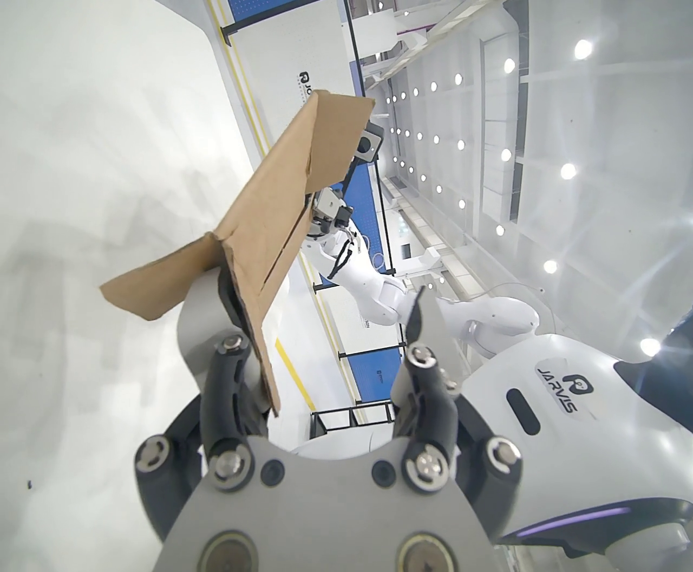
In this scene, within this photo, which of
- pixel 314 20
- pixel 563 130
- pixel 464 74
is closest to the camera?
pixel 314 20

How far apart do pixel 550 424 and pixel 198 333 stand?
16.92 inches

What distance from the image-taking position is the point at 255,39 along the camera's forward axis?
2311 mm

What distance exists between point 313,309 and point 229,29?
10.055 feet

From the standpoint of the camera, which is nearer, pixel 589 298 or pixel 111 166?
pixel 111 166

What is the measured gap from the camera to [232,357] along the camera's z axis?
82 millimetres

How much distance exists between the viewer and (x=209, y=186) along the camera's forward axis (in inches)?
16.13

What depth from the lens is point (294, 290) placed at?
2.876 metres

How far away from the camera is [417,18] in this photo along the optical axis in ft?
12.603

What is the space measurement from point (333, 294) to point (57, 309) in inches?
144.99

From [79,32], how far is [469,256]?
6.365m

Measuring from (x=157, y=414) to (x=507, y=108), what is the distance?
17.560ft

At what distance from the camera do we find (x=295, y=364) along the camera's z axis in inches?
93.11

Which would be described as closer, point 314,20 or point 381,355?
point 314,20

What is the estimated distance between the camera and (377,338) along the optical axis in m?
4.009

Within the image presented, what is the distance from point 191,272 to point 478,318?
1.994ft

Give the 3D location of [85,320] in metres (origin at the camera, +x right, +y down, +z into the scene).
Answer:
(-0.188, 0.023, 0.188)

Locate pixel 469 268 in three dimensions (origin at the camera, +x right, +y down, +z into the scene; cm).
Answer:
(299.0, -47.2, 556.8)

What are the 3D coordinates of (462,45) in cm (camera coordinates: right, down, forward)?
(219.6, -410.1, 403.0)

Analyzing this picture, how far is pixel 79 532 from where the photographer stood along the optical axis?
5.74 inches

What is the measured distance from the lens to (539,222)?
3.885 m

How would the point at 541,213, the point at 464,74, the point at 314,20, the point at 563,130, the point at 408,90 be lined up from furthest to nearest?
the point at 408,90 → the point at 464,74 → the point at 541,213 → the point at 563,130 → the point at 314,20

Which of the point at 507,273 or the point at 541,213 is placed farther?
the point at 507,273
